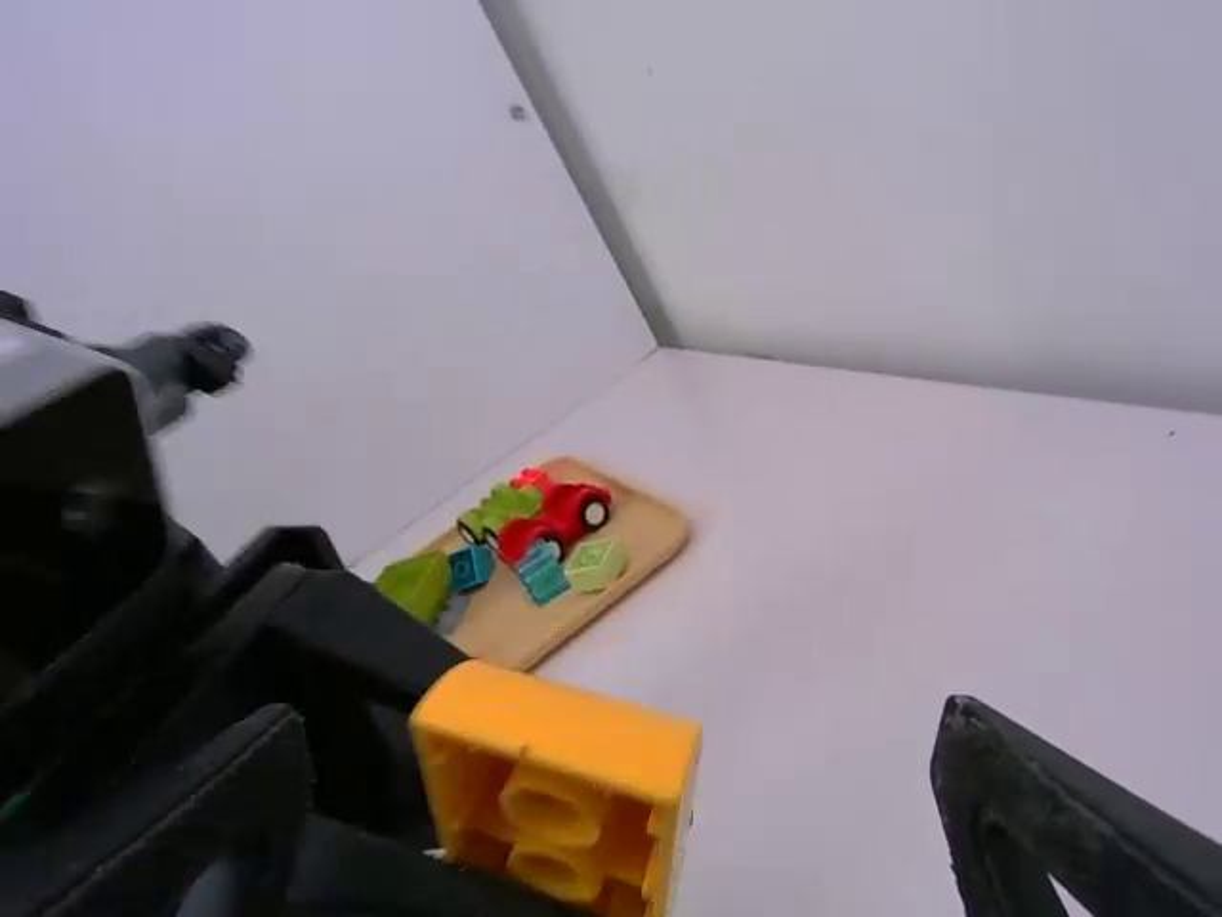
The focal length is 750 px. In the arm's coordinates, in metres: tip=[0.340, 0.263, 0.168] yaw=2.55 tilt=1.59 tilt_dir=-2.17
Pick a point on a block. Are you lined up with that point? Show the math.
Block: at (558, 788)
Where the gripper would land if lowered vertically: (618, 742)
Error right in the picture ≈ -0.005 m
Error up in the picture ≈ -0.011 m
Picture right, in the arm's axes = (cos(yaw), sin(yaw)) = (cos(2.55), sin(2.55)) = (-0.830, 0.558)
Picture up, in the arm's axes = (-sin(yaw), cos(yaw)) = (-0.558, -0.830)
Move = error right × picture right + error up × picture up = -0.005 × (-0.830, 0.558) + (-0.011) × (-0.558, -0.830) = (0.010, 0.006) m
Goal = tip + move = (0.340, 0.263) + (0.010, 0.006) = (0.350, 0.269) m
Length of the move = √(0.010² + 0.006²) = 0.012 m
Lined up (within 0.02 m)? 0.012 < 0.02, so yes
